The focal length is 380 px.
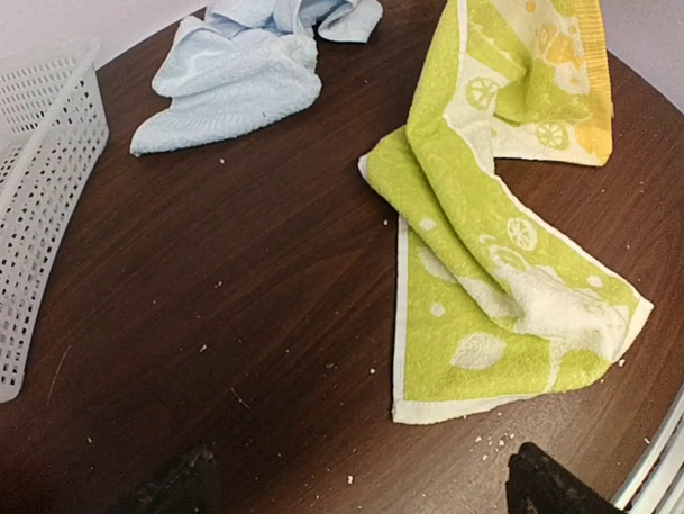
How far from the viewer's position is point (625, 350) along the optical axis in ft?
0.752

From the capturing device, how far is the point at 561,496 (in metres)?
0.060

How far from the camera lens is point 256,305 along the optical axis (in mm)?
258

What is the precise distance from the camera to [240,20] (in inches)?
12.58

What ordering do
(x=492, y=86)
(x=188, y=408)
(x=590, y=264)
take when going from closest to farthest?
(x=188, y=408) → (x=590, y=264) → (x=492, y=86)

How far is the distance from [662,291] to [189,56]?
0.489 metres

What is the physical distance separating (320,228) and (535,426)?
0.687ft

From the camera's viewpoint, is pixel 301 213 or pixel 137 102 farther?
pixel 137 102

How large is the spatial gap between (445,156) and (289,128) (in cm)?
14.1

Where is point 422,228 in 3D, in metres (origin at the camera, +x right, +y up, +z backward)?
(0.055, 0.019, -0.255)

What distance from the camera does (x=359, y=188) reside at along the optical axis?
0.294 meters

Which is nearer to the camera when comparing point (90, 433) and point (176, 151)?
point (90, 433)

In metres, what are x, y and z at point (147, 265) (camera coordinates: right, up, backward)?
(-0.154, -0.006, -0.273)

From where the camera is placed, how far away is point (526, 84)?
0.958 ft

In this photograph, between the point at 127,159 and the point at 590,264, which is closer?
the point at 590,264

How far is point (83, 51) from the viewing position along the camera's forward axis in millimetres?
255

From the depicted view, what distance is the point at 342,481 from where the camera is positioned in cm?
20.8

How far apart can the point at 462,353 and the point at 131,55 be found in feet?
1.680

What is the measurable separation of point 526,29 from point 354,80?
6.72 inches

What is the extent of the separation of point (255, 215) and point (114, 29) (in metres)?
0.387

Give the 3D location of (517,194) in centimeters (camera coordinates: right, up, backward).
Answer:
(14.5, 5.4, -28.9)

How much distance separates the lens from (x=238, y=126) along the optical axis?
1.023ft

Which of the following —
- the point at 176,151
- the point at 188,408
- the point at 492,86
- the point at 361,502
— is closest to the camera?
the point at 361,502
